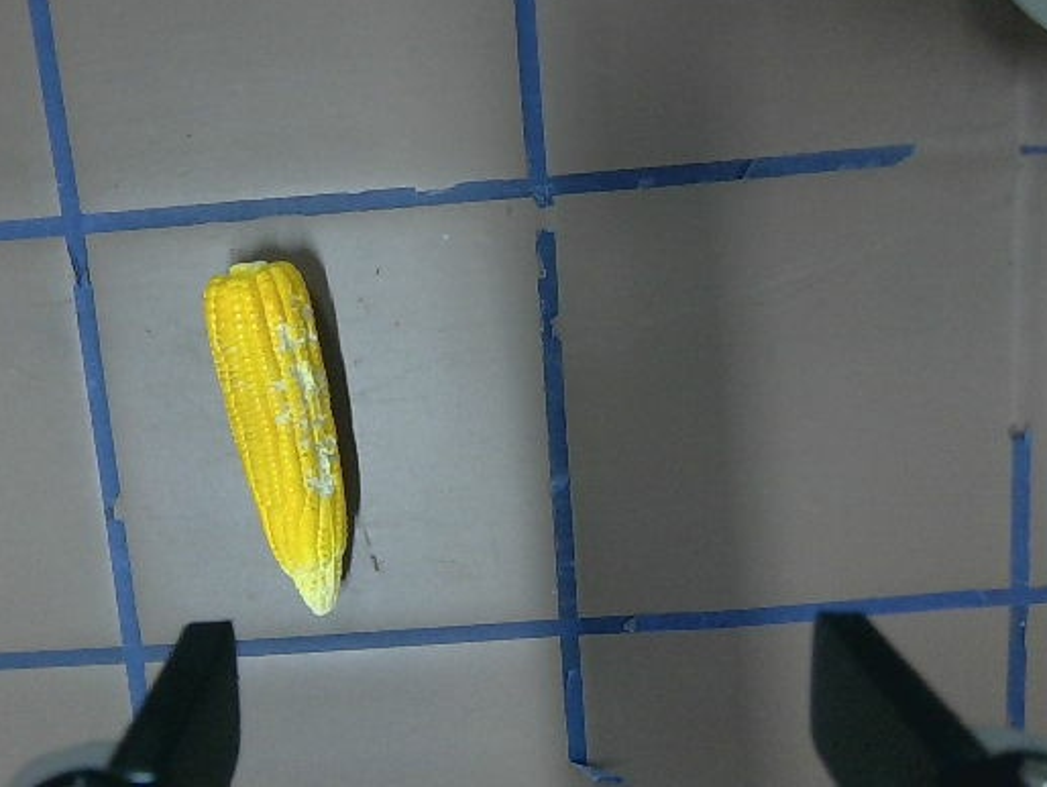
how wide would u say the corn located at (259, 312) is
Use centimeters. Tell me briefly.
The span of the corn located at (259, 312) from edge to edge is 4.8 centimeters.
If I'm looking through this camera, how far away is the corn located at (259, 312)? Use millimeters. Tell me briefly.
From where the picture was taken, the corn located at (259, 312) is about 440 millimeters away.
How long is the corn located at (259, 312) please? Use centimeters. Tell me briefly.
Physically, the corn located at (259, 312) is about 18.6 centimeters in length.
